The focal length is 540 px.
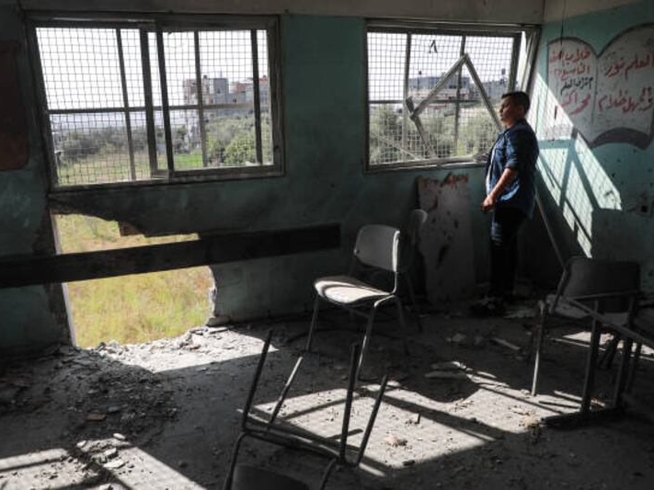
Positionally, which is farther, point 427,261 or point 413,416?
point 427,261

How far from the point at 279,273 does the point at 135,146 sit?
1.57 meters

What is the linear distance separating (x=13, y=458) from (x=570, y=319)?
150 inches

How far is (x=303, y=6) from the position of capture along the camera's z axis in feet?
13.9

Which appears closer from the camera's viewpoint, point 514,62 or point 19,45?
point 19,45

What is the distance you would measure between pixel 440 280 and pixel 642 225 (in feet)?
5.56

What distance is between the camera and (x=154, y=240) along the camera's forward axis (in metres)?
5.23

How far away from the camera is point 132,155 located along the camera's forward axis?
407 centimetres

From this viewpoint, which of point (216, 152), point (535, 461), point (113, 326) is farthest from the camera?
point (113, 326)

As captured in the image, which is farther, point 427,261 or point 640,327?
point 427,261

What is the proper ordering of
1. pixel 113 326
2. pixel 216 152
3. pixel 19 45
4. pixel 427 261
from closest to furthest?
1. pixel 19 45
2. pixel 216 152
3. pixel 427 261
4. pixel 113 326

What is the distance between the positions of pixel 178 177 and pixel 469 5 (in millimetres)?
2948

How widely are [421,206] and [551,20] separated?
6.79ft

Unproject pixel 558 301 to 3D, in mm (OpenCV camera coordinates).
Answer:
(1448, 351, 3446)

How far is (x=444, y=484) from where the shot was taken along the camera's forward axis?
8.87ft

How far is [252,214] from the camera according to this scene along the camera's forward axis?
4.48 metres

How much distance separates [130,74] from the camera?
3938 mm

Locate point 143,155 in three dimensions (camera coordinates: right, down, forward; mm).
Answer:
(-1401, -679, 4107)

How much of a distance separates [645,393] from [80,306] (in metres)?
5.78

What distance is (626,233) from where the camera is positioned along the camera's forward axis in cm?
451

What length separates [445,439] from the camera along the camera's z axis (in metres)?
3.06

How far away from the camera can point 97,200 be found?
3.97 m

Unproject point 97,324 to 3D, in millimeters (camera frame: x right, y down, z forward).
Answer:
(-2676, 920, 6259)
